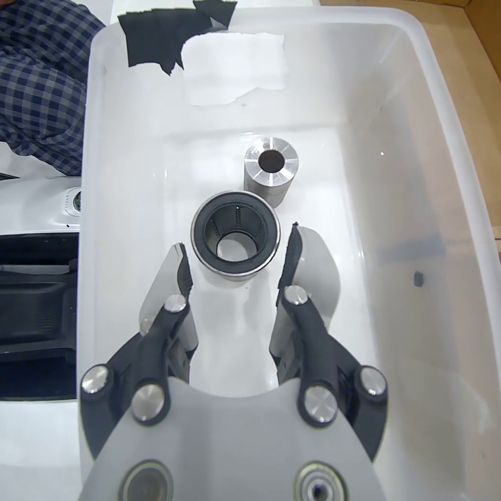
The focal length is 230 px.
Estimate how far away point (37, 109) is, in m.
0.353
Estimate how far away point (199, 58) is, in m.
0.145
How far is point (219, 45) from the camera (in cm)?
13.8
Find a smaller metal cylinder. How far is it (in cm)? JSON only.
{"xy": [270, 163], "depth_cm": 16.0}
